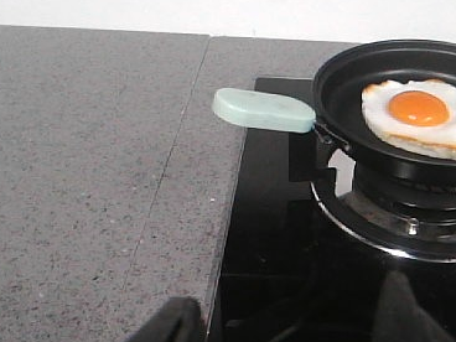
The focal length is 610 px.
the black frying pan depth estimate ... 44.1cm
the pale green handle camera depth ... 34.1cm
real length of the pale green handle ... 6.2cm
